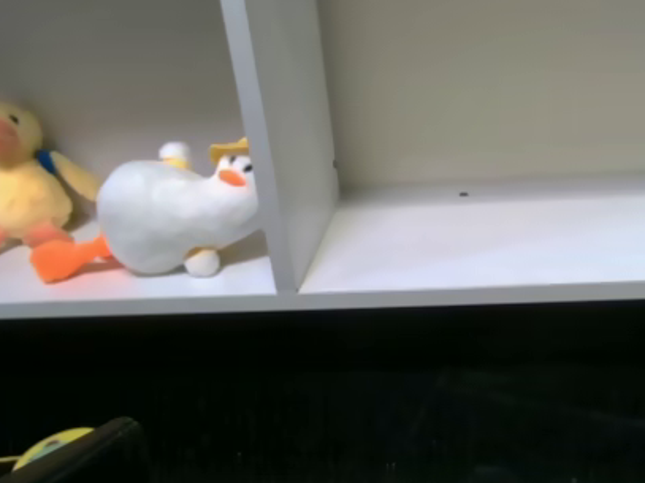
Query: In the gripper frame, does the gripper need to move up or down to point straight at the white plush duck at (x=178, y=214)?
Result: down
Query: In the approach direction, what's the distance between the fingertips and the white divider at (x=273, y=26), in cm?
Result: 25.1 cm
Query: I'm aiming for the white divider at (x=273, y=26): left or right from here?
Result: left
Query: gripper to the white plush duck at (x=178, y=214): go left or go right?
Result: left
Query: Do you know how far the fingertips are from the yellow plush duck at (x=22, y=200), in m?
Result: 0.437 m
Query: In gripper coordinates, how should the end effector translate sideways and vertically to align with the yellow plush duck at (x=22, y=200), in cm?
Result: 30.2 cm left and 6.9 cm down
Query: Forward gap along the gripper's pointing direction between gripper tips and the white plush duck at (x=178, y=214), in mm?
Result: 233 mm
